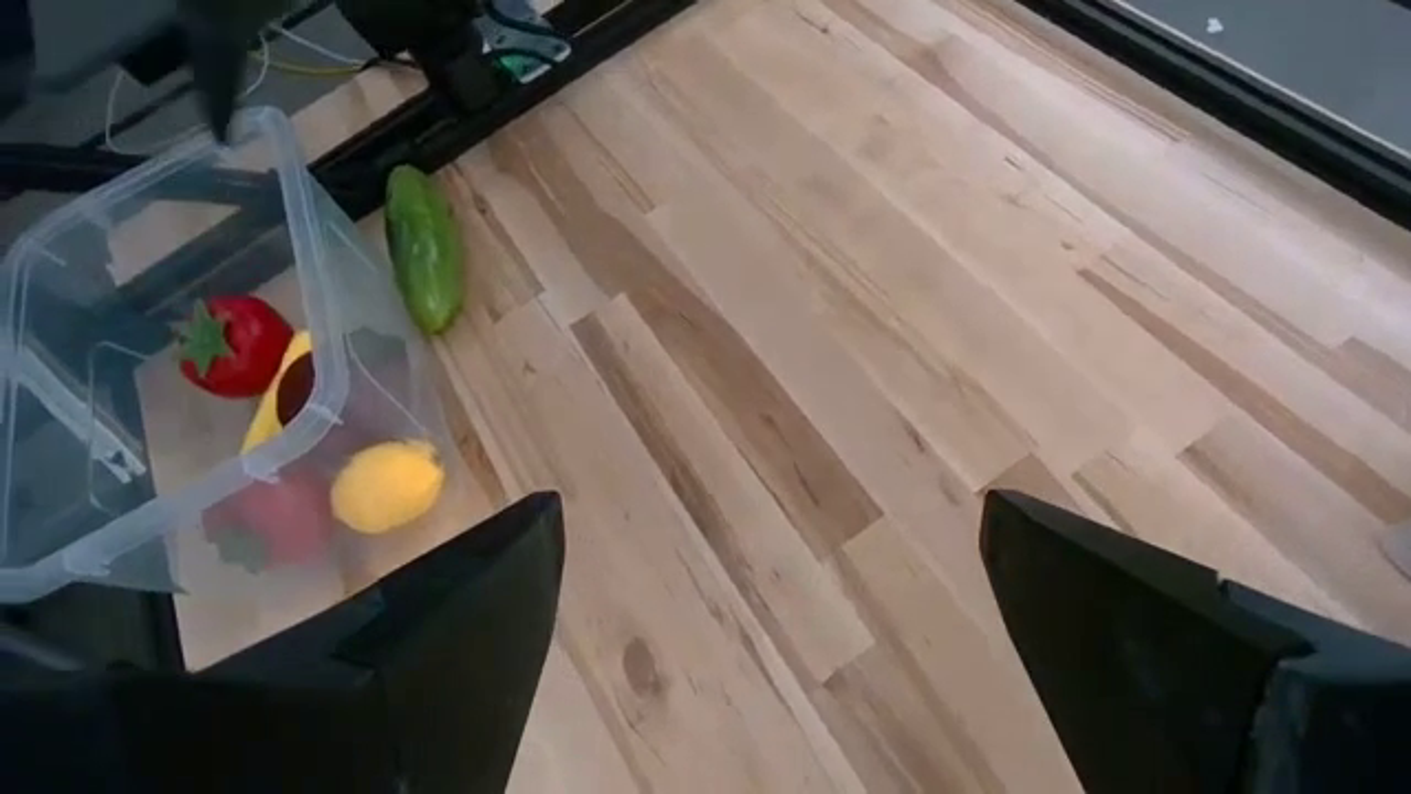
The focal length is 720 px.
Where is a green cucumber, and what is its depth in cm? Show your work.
Pixel: (424, 243)
Endpoints: (391, 256), (460, 240)
Apparent size = sqrt((460 - 391)^2 + (256 - 240)^2) = 71 px
True size ≈ 4.9 cm
Depth = focal length * true size / apparent size = 720 * 4.9 / 71 = 49.7 cm
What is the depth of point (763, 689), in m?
0.359
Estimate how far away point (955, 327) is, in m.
0.422
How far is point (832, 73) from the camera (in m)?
0.537
